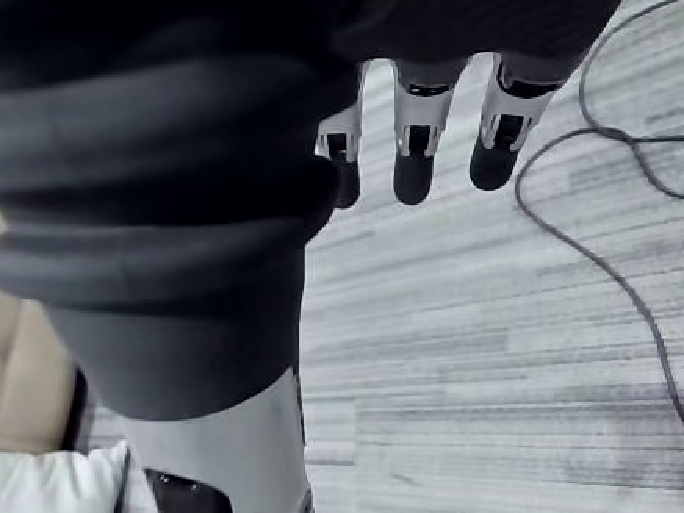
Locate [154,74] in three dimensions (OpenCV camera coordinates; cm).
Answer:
(-1.8, -1.8, 4.8)

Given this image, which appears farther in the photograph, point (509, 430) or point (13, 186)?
point (509, 430)

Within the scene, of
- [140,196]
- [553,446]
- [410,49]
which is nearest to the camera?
[140,196]

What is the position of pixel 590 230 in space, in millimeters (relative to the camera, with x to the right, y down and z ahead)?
(342, -35, 656)

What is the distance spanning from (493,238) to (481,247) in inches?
0.90

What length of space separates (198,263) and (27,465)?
1266 mm

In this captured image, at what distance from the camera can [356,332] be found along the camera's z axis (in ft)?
2.645

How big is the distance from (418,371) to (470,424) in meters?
0.110

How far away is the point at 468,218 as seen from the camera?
760mm

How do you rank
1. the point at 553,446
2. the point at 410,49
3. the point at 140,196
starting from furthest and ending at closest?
the point at 553,446 > the point at 410,49 > the point at 140,196

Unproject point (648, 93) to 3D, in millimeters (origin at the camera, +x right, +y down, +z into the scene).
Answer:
(423, -224, 671)

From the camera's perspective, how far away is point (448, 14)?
0.074 metres

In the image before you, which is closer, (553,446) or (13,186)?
(13,186)

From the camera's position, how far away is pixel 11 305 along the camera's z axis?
1.216 meters

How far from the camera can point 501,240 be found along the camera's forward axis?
0.719 m

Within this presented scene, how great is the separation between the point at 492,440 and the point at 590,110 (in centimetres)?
49.5

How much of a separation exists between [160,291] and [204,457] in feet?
0.089

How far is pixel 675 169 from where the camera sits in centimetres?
62.2

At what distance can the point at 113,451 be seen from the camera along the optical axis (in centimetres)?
110.5

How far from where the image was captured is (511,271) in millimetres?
693

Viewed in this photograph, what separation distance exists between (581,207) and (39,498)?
119.1 cm

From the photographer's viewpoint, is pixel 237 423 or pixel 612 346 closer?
pixel 237 423

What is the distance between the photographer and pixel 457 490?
2.054 ft
